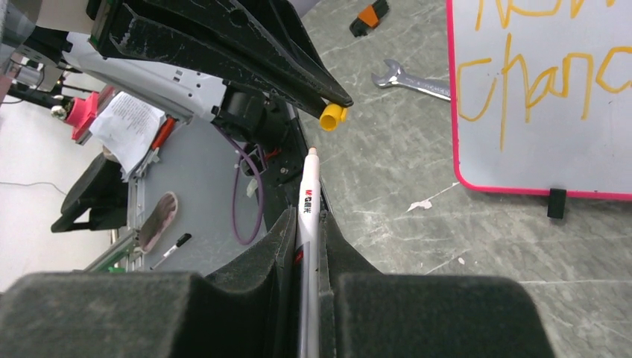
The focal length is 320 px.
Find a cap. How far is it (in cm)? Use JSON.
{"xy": [332, 116], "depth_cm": 18.4}
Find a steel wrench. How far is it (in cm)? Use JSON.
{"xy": [410, 78], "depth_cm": 48.1}
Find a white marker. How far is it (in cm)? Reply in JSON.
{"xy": [308, 190], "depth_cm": 14.7}
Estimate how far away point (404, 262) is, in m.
0.41
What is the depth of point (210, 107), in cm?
47.3
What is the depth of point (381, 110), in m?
0.50
